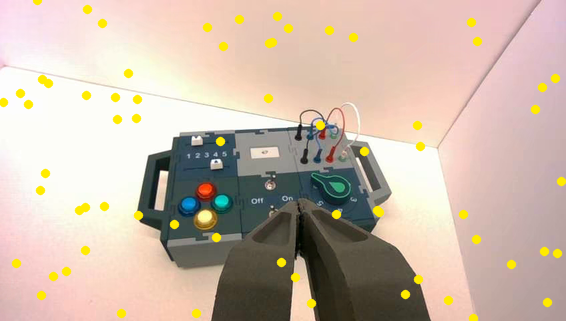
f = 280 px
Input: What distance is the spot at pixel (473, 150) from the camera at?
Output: 52.4 centimeters
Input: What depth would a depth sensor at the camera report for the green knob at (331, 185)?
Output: 43.1 centimeters
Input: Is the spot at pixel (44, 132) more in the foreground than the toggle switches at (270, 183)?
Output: No
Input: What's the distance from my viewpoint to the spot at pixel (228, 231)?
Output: 39.4 centimeters
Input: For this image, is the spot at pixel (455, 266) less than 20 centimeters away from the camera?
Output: No
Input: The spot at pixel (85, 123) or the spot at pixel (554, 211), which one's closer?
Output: The spot at pixel (554, 211)
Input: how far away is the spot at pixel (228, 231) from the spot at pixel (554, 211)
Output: 41.1 centimeters
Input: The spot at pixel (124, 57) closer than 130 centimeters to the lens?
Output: Yes
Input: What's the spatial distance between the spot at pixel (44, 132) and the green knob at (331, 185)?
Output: 60.7 centimeters
